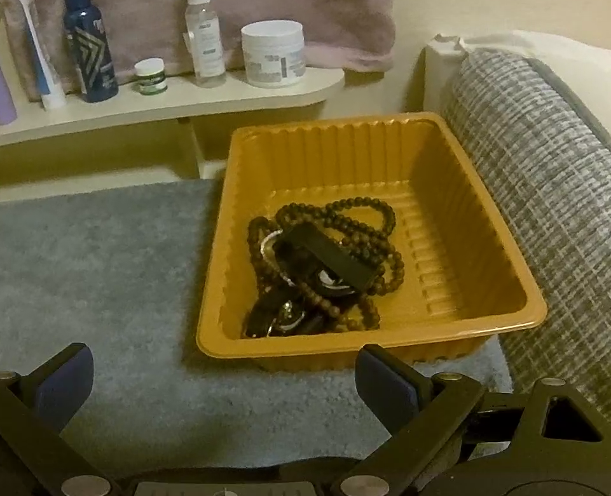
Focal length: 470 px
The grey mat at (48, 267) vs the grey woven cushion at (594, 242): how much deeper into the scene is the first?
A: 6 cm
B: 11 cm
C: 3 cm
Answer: B
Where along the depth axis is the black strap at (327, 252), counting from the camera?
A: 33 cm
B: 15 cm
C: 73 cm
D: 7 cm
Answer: A
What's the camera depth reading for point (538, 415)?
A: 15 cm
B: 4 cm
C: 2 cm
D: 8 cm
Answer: D
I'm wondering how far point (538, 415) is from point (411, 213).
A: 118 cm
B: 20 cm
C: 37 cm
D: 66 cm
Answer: C
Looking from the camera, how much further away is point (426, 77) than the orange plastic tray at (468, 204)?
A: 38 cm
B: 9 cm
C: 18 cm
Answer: C
